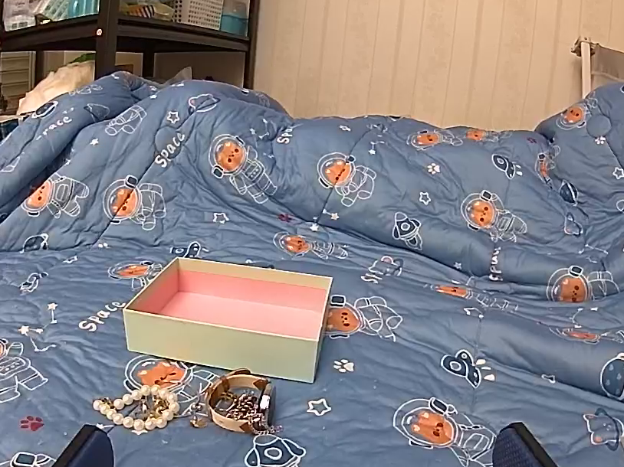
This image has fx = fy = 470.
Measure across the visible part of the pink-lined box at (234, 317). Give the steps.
True size ≈ 22.1 cm
Endpoints: (130, 302), (323, 330)
Size in the image = √((323 - 130)² + (330 - 302)²) = 195 px
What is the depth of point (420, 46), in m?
1.40
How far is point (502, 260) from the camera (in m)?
0.70
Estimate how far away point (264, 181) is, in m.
0.79
